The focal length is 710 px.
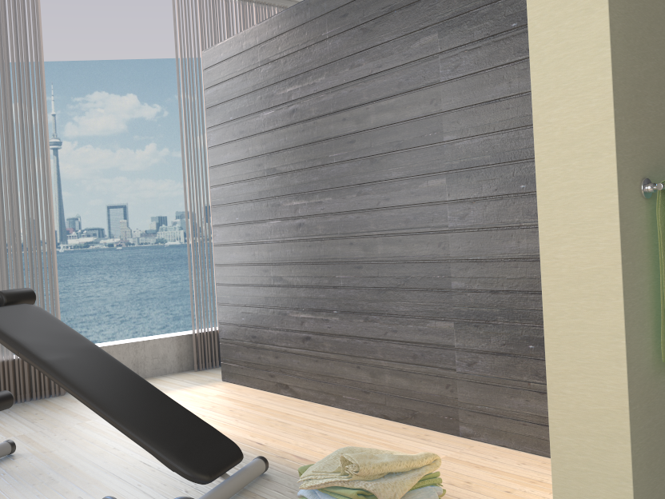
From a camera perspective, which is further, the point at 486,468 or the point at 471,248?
the point at 471,248

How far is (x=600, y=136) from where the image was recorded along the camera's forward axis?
5.12 ft

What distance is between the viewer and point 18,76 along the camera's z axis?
14.0 ft

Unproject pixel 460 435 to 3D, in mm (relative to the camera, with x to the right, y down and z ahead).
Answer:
(549, 797, 3062)

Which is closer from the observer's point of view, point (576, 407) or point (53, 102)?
point (576, 407)

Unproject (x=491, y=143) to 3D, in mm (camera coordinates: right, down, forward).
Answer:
(632, -422, 2860)

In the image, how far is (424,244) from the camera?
3.16 m

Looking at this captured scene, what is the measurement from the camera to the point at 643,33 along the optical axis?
1.63 meters

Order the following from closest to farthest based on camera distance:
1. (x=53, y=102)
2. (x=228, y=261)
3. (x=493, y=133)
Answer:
(x=493, y=133), (x=228, y=261), (x=53, y=102)

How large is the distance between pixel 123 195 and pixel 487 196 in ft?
104

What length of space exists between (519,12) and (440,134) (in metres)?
0.58

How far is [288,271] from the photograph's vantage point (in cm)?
396

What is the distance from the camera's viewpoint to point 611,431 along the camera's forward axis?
1577mm

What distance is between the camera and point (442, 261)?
3096 mm

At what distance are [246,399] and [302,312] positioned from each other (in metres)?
0.62

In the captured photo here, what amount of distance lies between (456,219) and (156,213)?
102ft

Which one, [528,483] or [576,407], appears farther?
[528,483]

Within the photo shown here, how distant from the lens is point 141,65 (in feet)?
108

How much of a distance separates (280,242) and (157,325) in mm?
30236

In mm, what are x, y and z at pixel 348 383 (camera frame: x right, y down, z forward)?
(83, 682, 3611)

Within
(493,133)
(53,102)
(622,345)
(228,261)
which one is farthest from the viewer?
(53,102)

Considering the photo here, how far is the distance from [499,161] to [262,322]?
1.89 metres

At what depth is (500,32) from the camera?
110 inches
